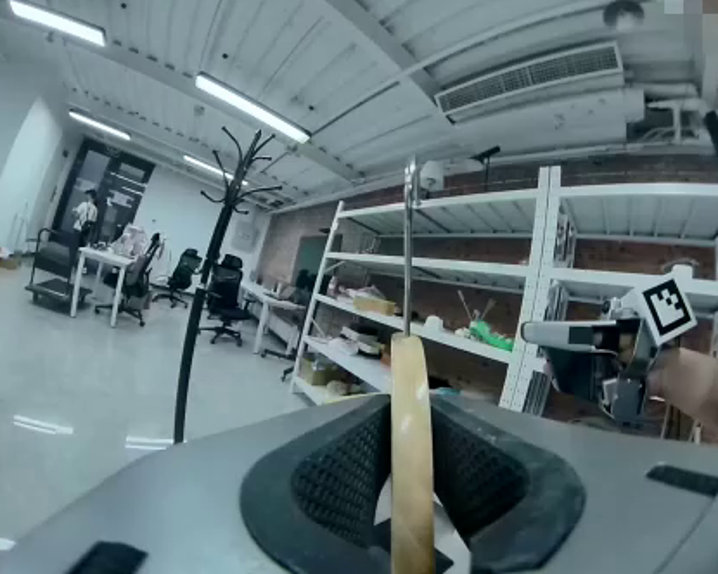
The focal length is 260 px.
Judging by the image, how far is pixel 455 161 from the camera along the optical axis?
2.328 meters

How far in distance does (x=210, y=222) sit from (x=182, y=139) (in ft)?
6.604

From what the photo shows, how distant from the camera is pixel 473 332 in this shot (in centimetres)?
144.8

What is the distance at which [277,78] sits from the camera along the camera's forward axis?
212.3cm

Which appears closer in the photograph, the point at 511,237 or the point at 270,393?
the point at 511,237

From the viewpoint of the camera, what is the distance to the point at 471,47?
4.145 feet

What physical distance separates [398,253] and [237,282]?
2537mm

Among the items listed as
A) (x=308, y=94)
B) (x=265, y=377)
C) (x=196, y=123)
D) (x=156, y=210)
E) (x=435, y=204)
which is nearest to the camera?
(x=435, y=204)

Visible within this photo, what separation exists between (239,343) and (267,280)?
7.155 feet

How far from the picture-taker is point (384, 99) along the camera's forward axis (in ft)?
6.869

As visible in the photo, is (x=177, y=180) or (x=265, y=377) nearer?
(x=265, y=377)

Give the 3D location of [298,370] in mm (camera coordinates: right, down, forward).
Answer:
(-619, 847, 2605)

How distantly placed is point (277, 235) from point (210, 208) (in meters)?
1.687

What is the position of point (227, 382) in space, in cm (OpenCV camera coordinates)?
(-129.8, 94.0, 242.5)

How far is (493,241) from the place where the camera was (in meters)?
1.913

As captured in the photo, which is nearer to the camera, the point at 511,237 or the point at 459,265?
the point at 459,265

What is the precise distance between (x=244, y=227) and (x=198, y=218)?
107.9cm

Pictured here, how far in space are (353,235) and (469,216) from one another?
71.53 inches

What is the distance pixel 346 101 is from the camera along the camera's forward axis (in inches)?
88.37

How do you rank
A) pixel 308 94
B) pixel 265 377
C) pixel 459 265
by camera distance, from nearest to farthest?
pixel 459 265 < pixel 308 94 < pixel 265 377

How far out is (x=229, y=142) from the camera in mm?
3822

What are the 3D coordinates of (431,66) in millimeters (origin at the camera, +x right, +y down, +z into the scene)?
(505, -1685, 1560)

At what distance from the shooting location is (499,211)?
1478 mm
